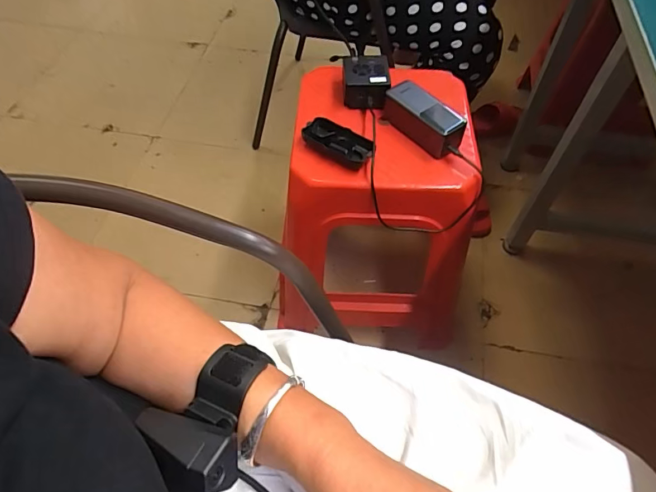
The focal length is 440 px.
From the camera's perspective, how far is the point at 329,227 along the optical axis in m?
0.709

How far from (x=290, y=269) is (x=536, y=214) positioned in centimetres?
76.6

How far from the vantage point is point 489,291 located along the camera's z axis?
1099 mm

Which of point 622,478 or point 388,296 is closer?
point 622,478

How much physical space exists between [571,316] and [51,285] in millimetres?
1085

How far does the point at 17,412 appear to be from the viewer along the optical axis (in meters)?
0.190

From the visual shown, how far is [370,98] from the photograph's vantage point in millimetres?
729

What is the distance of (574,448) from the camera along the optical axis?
0.288m

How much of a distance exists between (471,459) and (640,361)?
0.862 metres

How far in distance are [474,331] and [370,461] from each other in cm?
85.1

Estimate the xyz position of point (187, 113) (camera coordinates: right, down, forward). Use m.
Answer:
(-0.523, -0.499, 1.684)

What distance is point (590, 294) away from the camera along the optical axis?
1.040 metres

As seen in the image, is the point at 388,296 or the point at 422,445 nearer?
the point at 422,445

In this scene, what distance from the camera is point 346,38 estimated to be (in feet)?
3.451

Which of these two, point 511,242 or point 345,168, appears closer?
point 345,168

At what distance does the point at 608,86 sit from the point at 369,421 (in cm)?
73.9

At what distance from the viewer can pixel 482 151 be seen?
1.404 meters

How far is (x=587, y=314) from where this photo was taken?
1.022 metres

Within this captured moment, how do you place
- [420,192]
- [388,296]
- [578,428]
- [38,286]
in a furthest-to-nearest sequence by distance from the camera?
[388,296], [420,192], [578,428], [38,286]

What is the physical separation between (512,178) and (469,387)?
112.5 centimetres

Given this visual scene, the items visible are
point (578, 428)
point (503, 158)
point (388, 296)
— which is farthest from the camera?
point (503, 158)

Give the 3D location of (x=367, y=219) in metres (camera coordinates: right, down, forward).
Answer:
(0.063, -0.041, 0.693)

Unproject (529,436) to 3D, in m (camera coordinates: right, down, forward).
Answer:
(0.137, 0.129, 0.294)
